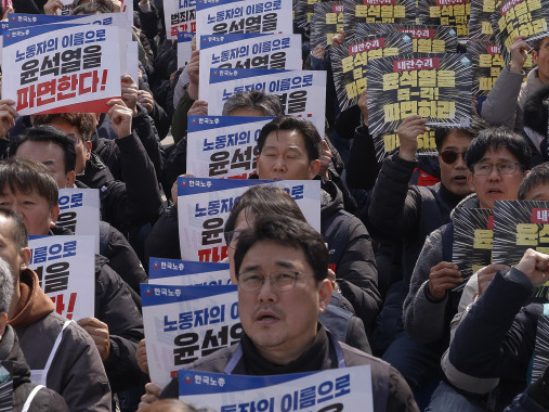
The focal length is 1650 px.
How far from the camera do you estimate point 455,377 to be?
19.0 ft

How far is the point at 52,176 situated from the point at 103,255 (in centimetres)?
42

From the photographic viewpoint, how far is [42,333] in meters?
5.27

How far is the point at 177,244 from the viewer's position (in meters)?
7.06

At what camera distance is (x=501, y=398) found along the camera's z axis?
5843 millimetres

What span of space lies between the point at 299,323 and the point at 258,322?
116 mm

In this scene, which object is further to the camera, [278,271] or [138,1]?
[138,1]

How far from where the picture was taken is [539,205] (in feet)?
20.2

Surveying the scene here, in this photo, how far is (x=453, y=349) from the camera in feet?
18.6

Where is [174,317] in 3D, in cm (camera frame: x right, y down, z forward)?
(-32, 36, 534)

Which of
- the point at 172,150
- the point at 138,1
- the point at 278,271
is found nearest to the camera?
the point at 278,271

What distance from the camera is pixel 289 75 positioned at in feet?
29.6

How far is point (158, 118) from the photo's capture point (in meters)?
11.6

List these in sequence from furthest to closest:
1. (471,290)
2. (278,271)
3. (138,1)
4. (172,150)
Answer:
(138,1)
(172,150)
(471,290)
(278,271)

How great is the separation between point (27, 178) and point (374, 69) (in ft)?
9.06

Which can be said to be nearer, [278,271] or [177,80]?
[278,271]

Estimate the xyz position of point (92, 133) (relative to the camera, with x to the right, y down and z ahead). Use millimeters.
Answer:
(-989, -392, 8976)

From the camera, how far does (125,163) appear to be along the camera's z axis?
8.16 meters

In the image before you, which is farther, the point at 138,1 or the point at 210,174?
the point at 138,1

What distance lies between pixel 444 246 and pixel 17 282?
2034mm

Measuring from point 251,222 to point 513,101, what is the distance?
4.53 m

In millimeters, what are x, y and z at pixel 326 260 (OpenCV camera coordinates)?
(152, 160, 4858)

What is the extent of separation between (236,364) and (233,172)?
3338 millimetres
